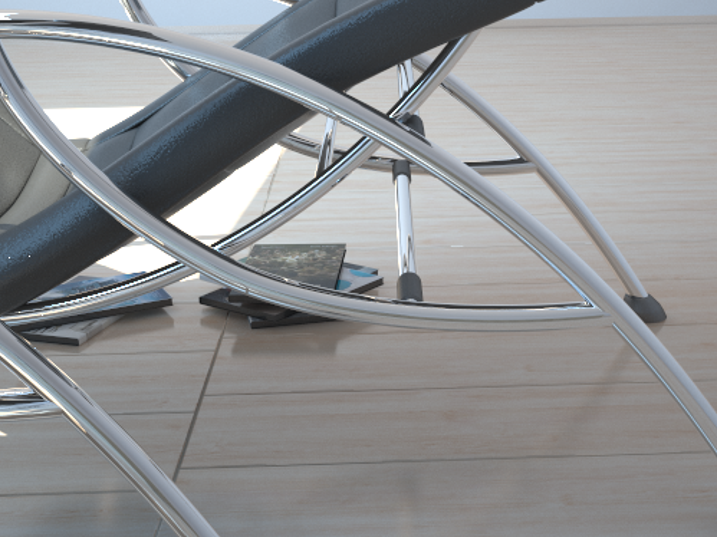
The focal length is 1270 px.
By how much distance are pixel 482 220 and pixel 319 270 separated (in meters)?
0.63

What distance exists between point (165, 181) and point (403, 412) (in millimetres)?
634

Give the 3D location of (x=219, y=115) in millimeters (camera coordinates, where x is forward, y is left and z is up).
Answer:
(1493, 163, 179)

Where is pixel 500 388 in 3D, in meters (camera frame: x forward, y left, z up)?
(2.05, -0.23, -0.19)

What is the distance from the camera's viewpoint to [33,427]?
1.98 metres

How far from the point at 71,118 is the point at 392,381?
250 centimetres

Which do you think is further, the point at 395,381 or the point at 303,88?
the point at 395,381

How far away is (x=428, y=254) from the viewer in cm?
272

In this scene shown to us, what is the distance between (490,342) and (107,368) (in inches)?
25.8

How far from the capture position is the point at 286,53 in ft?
4.83

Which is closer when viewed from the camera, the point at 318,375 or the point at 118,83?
the point at 318,375

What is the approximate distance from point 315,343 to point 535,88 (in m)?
2.56

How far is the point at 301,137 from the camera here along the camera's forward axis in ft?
7.30

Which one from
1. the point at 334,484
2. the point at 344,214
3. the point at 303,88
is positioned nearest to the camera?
the point at 303,88

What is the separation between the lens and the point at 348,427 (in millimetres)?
1933

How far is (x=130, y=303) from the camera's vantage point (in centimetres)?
240

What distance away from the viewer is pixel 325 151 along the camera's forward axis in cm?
169

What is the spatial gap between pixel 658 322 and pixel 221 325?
79 cm

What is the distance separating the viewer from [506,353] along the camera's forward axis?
2182 mm

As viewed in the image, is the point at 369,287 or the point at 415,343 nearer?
the point at 415,343

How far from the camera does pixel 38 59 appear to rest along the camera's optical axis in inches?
219

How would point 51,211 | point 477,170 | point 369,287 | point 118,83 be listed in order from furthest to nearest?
point 118,83 → point 369,287 → point 477,170 → point 51,211

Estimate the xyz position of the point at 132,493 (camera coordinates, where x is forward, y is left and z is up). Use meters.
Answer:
(1.76, 0.30, -0.30)
